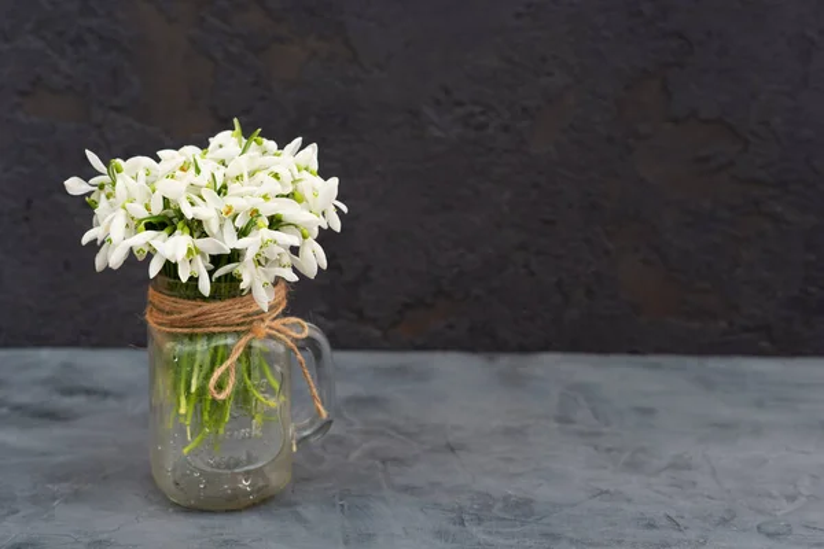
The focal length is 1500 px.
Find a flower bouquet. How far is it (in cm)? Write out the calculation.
Pixel: (221, 304)
Opposite edges: (210, 139), (241, 507)
Size in pixels = √((241 − 210)² + (507 − 139)²) = 369 px
Physical size ≈ 21.5 cm
Distance = focal length × physical size ÷ size in pixels = 1500 × 21.5 ÷ 369 = 87.4 cm
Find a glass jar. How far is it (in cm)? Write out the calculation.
Pixel: (231, 424)
Opposite edges: (225, 284), (228, 509)
Size in pixels = √((228 − 225)² + (509 − 284)²) = 225 px
Physical size ≈ 13.5 cm
Distance = focal length × physical size ÷ size in pixels = 1500 × 13.5 ÷ 225 = 90.0 cm
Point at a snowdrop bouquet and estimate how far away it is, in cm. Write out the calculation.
Pixel: (213, 213)
Opposite edges: (67, 191), (345, 210)
Size in pixels = √((345 − 67)² + (210 − 191)²) = 279 px
Physical size ≈ 15.8 cm
Distance = focal length × physical size ÷ size in pixels = 1500 × 15.8 ÷ 279 = 84.9 cm
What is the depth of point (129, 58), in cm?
109.7
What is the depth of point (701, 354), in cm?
118.1
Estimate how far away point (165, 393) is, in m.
0.894
